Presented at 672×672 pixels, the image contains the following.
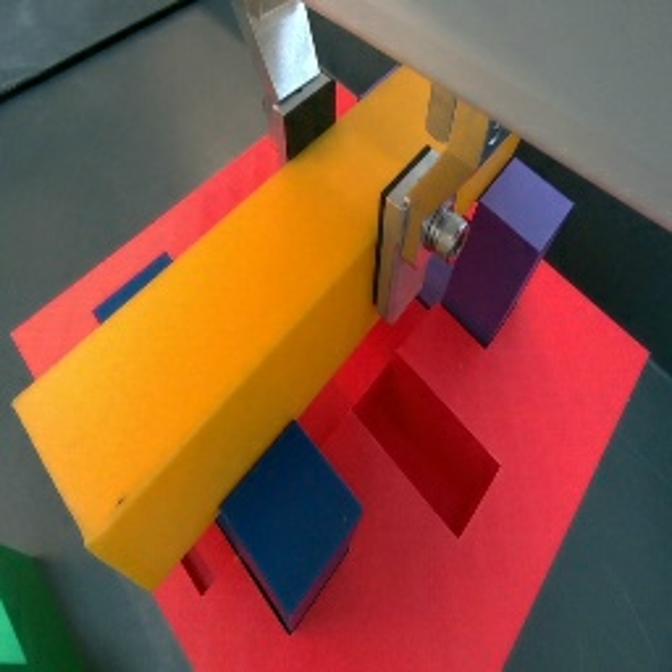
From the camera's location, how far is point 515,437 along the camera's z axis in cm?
19.1

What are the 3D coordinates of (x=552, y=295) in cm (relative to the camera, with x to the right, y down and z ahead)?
(12.4, -1.7, 22.5)

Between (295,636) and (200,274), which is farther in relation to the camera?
(295,636)

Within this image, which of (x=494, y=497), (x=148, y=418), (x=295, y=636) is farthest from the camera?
(x=494, y=497)

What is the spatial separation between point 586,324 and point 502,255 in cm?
7.9

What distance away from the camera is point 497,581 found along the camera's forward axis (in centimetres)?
16.5

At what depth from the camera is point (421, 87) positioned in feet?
0.498

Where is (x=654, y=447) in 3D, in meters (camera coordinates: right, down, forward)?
(0.205, 0.053, 0.254)

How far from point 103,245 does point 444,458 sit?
25.1 cm

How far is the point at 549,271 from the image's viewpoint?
0.232 metres

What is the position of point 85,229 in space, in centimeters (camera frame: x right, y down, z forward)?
(-17.5, -5.7, 29.2)

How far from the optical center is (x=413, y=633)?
15.6 cm

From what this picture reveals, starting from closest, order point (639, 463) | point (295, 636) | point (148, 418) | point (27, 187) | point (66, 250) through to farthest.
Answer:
1. point (148, 418)
2. point (295, 636)
3. point (639, 463)
4. point (66, 250)
5. point (27, 187)

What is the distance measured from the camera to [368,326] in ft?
0.474

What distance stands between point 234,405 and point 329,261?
0.038 meters

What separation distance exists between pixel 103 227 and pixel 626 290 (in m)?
0.363

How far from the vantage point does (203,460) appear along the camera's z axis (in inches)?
3.71

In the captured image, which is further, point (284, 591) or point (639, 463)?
point (639, 463)

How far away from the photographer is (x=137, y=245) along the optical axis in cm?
22.2

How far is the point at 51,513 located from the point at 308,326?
195 mm

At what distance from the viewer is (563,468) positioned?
0.609 ft

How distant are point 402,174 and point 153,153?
276 mm

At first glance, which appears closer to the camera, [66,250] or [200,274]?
[200,274]
